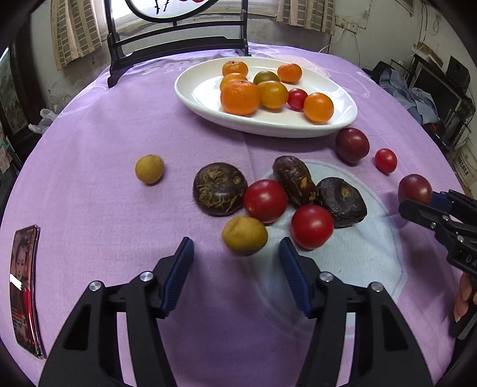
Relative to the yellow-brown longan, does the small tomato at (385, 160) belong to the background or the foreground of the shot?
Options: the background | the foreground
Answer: the background
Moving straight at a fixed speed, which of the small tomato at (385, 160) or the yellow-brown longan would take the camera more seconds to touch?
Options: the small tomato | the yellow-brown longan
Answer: the small tomato
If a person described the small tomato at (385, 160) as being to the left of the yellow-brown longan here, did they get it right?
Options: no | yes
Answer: no
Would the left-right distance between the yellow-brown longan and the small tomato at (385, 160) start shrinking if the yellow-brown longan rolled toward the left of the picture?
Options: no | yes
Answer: no
